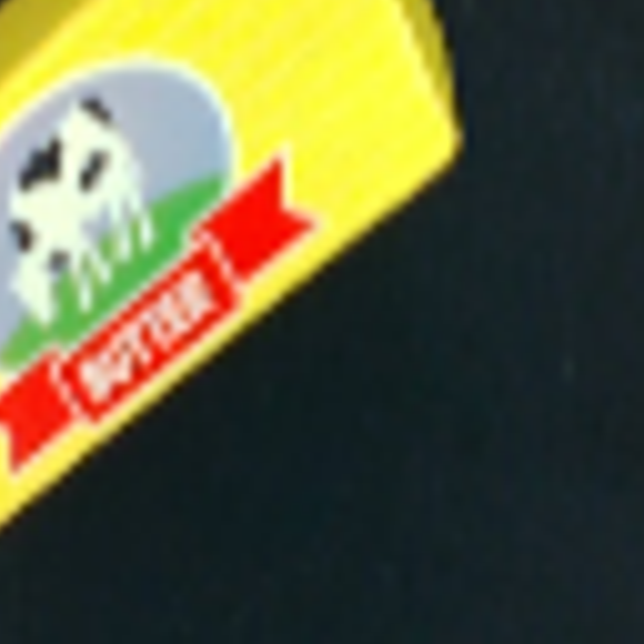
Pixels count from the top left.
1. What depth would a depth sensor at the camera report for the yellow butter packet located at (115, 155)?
That's 12.6 centimetres.
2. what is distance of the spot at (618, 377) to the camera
15.6 centimetres or so.
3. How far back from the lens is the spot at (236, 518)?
About 17.1 centimetres from the camera.
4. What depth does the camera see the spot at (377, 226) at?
About 15.1 centimetres.
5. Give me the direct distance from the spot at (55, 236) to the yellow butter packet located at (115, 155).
Just about 1.0 centimetres.
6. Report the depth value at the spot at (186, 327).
The camera is 13.3 centimetres from the spot at (186, 327).
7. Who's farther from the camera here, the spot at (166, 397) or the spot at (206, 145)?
the spot at (166, 397)
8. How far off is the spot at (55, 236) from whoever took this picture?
Looks like 12.9 centimetres.
